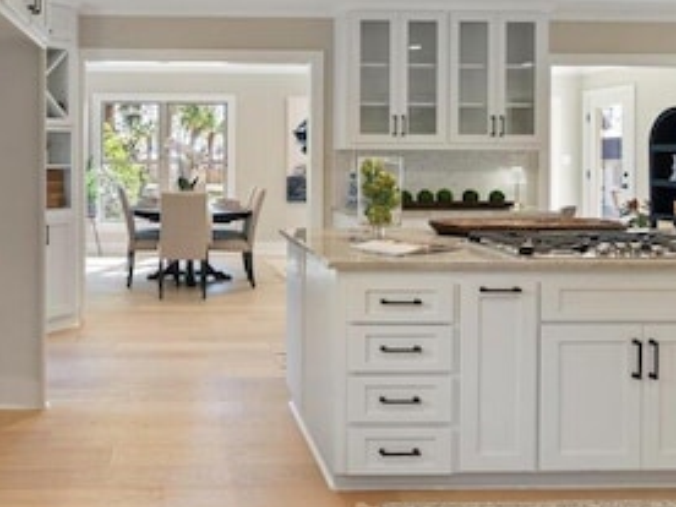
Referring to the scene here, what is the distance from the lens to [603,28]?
19.7 ft

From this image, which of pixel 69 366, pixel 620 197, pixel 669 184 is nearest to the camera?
pixel 69 366

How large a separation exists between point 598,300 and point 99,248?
274 inches

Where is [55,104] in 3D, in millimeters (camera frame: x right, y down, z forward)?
(-1965, -1029, 4722)

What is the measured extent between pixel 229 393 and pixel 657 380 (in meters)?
1.97

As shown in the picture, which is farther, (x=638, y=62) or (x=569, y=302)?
(x=638, y=62)

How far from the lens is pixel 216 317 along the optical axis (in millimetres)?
5715

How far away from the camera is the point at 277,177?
31.2 ft

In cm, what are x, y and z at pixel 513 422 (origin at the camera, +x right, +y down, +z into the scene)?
(62, 62, 305)

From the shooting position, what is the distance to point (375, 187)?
135 inches

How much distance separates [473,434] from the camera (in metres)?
3.03

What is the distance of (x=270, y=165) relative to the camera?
9.46 metres

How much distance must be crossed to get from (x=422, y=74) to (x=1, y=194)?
3.25 metres

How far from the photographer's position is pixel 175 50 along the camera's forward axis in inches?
204

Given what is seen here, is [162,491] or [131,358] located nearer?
[162,491]

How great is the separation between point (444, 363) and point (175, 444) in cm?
122

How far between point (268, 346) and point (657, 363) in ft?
8.11

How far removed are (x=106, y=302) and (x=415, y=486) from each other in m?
3.78

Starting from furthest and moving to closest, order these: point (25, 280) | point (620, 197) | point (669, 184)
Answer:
point (620, 197), point (669, 184), point (25, 280)

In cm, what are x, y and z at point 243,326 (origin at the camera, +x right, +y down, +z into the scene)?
(-73, 53, 545)

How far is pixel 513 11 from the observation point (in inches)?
217

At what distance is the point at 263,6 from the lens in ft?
16.9

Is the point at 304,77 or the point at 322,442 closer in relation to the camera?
the point at 322,442
